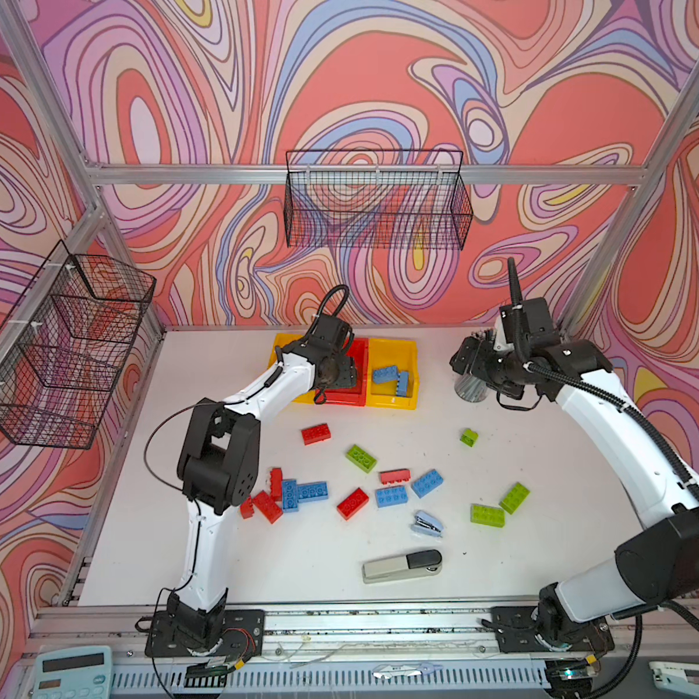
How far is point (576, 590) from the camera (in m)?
0.616
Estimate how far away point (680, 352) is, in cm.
84.8
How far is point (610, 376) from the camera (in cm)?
53.2
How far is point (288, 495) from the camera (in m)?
0.906
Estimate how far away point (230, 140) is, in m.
0.901
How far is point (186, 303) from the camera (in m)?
1.213
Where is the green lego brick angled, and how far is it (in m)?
(517, 494), 0.901 m
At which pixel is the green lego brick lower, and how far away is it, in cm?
(491, 516), 86.7 cm
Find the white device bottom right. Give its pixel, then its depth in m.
(690, 680), 0.691 m
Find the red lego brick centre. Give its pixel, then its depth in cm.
(348, 507), 87.8 cm
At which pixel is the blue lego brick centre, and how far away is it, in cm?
(392, 495), 90.2 cm
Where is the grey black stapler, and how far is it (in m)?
(427, 561), 0.780 m
